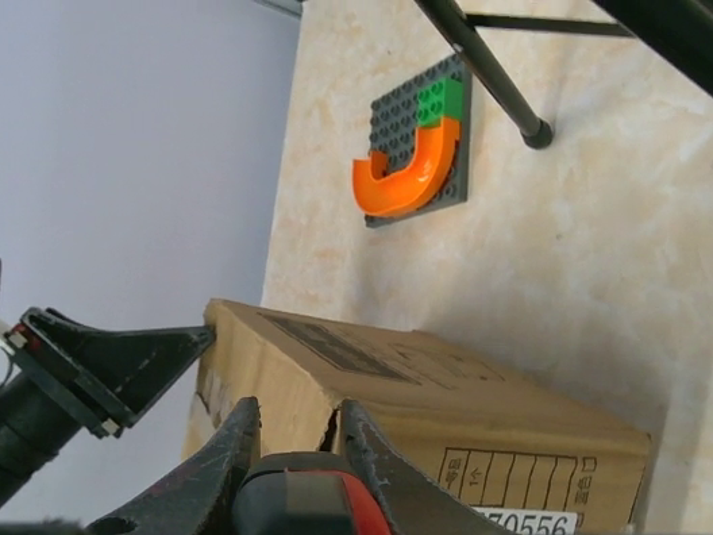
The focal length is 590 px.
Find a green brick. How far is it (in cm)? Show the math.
Pixel: (442, 95)
Endpoints: (419, 102), (463, 100)
Span in pixels = √((463 − 419)² + (102 − 100)²) = 44 px
Real span ≈ 3.5 cm
Distance = focal length × real span ÷ span in pixels = 590 × 3.5 ÷ 44 = 46.9 cm
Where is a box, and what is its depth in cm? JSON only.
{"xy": [534, 455], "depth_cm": 25.4}
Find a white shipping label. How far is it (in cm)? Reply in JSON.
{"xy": [546, 520], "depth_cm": 27.3}
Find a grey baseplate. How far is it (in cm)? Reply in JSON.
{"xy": [394, 107], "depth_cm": 53.9}
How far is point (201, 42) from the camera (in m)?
0.76
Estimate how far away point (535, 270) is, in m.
0.40
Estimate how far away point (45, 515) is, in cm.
74.2
